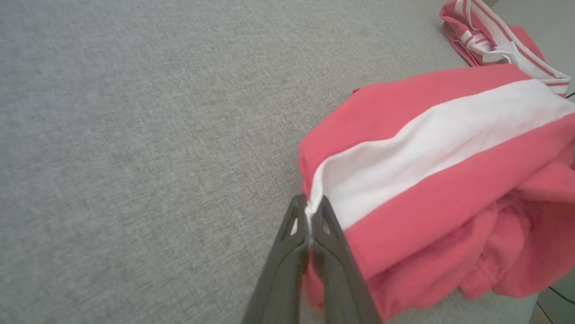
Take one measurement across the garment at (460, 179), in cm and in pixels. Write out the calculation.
Actual span ~ 12.6 cm
Opposite edges: (443, 71), (480, 295)
Span in the image = sqrt((480 - 443)**2 + (295 - 71)**2) = 227 px
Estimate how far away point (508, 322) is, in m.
0.174
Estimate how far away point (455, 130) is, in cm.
11.3
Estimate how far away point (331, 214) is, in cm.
8.8
